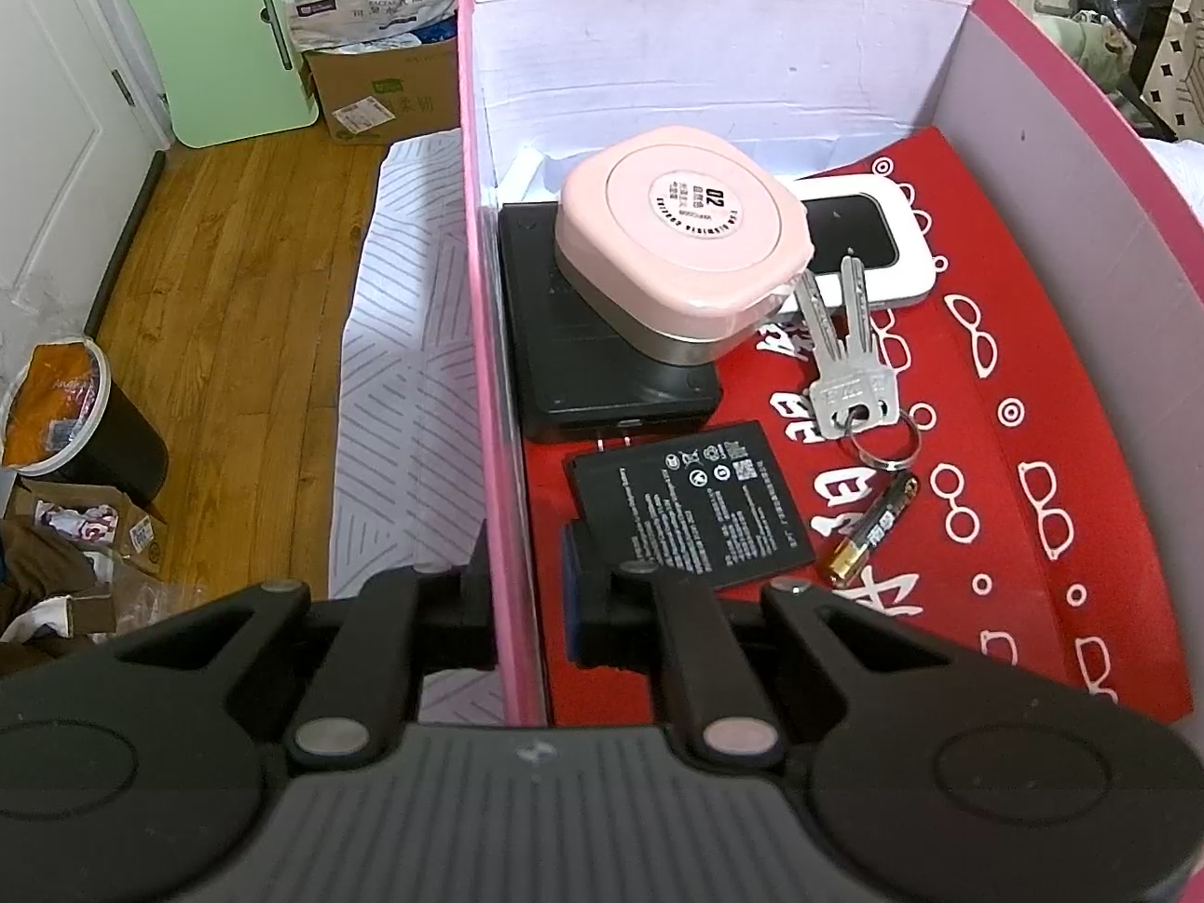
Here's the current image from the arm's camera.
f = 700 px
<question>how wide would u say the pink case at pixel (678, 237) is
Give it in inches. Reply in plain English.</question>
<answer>A grasp on the pink case at pixel (678, 237) requires a jaw opening of about 2.9 inches.</answer>
